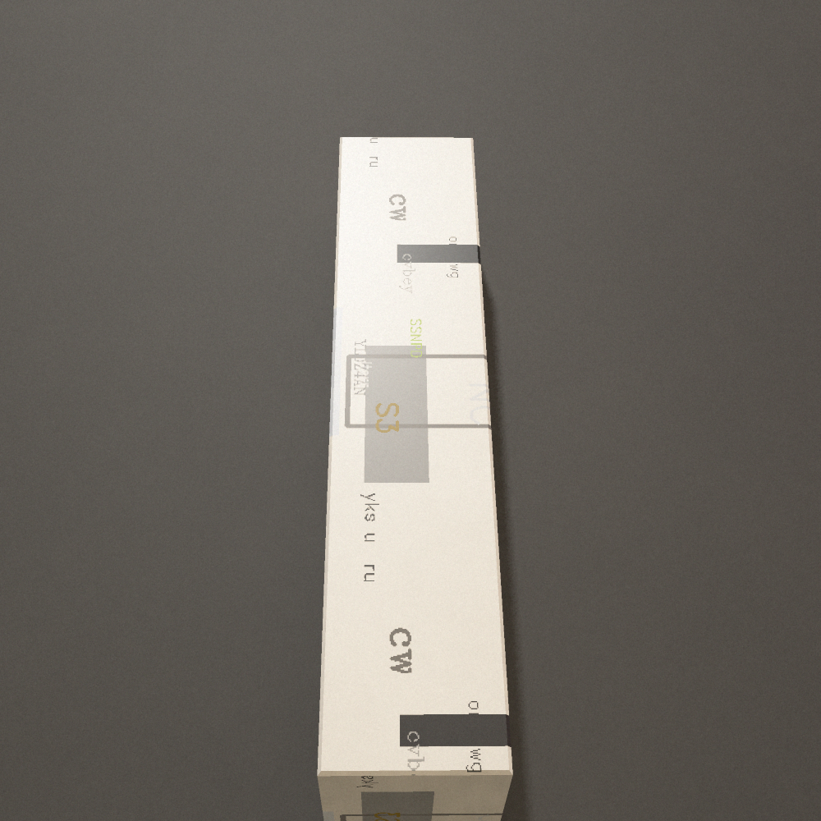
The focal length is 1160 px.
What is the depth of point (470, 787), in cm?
25.0
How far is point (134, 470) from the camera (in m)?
0.329
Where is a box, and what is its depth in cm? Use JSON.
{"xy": [410, 500], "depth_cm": 28.1}
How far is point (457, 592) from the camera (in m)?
0.267
